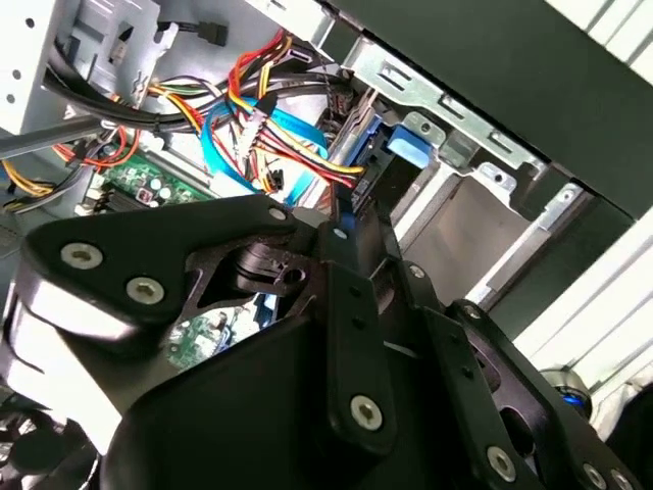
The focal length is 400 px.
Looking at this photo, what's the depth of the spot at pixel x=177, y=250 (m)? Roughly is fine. 0.08 meters
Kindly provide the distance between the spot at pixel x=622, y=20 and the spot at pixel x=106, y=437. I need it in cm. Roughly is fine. 36 centimeters
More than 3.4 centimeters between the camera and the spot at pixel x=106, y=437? Yep
